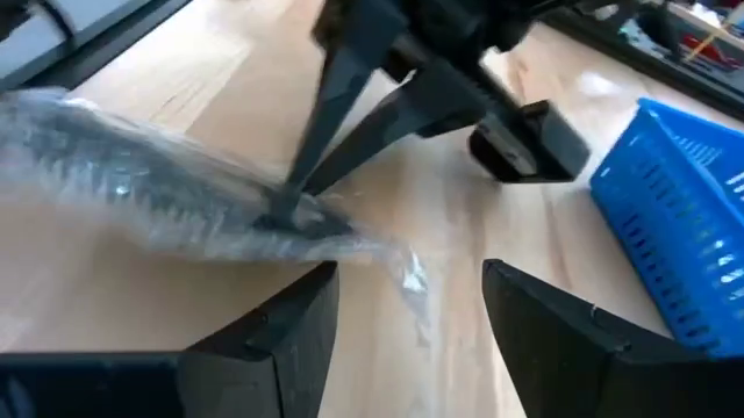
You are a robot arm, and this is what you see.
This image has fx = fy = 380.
Quick one: lateral offset from the jaws to the blue tray seen at <667, 179> (centimeters)?
13.7 to the right
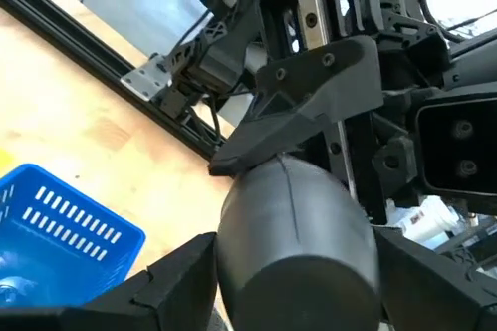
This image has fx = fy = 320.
Quick one: lateral offset from the jaws to the blue tray seen at <40, 249> (centimeters)?
19.9 to the left
